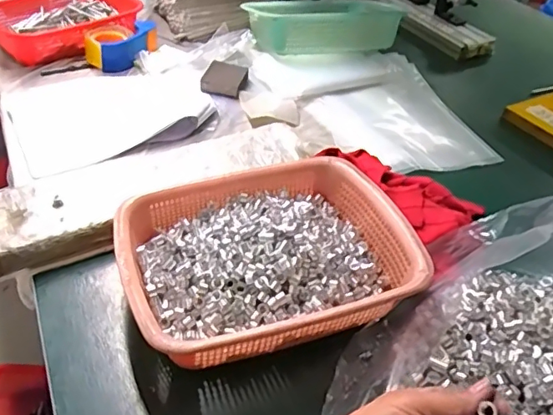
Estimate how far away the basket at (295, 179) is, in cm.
56.0
